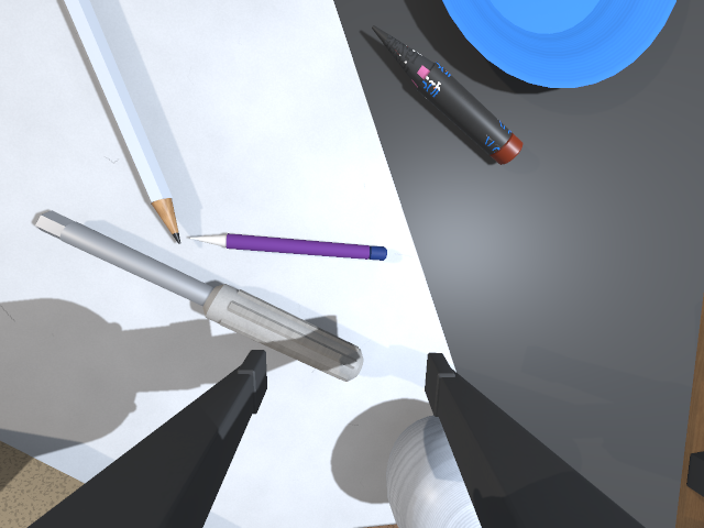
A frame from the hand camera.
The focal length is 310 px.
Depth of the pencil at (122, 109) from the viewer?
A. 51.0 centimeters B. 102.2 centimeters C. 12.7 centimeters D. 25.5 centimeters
C
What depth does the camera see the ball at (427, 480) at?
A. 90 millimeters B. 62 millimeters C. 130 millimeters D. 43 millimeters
C
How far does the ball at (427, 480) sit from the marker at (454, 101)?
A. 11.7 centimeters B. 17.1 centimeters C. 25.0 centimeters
B
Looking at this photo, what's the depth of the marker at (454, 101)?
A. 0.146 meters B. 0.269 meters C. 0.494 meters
A
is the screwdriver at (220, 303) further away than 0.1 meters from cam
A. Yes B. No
A
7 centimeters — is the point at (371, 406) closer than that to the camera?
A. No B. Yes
A
